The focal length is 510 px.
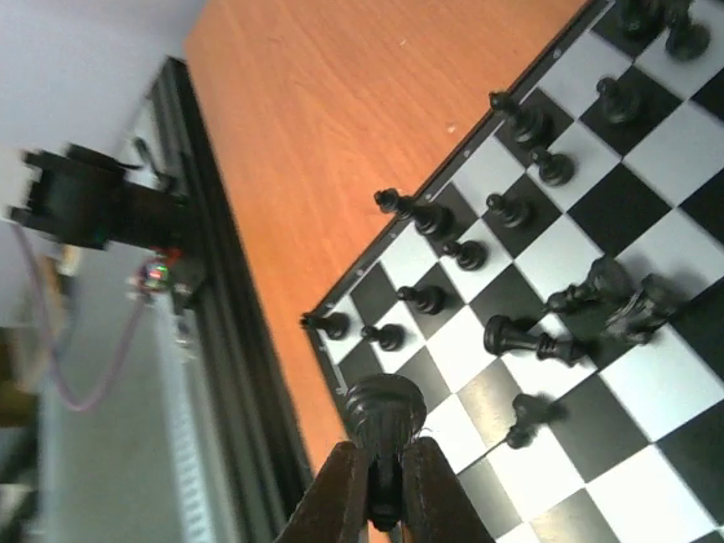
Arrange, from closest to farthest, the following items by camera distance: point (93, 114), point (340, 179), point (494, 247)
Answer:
point (494, 247) → point (340, 179) → point (93, 114)

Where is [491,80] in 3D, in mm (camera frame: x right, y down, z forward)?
(75, -110, 292)

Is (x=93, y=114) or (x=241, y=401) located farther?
(x=93, y=114)

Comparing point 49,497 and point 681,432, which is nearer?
point 681,432

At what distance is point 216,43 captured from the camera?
0.592 meters

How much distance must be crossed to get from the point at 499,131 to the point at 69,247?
82.2 centimetres

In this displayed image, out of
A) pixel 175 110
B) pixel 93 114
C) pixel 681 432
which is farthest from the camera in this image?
pixel 93 114

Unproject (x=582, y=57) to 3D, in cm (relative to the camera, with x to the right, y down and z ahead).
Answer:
(10.3, -10.0, 23.5)

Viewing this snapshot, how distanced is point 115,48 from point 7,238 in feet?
1.359

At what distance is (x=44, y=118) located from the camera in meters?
0.731

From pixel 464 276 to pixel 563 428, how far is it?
87mm

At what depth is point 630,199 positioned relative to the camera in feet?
0.673

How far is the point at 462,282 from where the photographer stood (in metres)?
0.256

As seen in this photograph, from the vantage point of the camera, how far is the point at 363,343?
0.297 metres

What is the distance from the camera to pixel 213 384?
0.442m

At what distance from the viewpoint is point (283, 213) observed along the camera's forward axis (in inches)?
16.46

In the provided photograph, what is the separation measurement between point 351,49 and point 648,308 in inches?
12.16

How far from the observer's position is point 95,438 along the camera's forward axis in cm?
61.1

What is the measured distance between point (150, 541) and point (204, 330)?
20.1 centimetres

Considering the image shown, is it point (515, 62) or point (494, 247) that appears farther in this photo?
point (515, 62)

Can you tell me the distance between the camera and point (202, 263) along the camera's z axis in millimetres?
487

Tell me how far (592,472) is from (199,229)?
0.418 m

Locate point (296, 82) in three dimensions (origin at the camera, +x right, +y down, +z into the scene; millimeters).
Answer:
(-56, -165, 447)
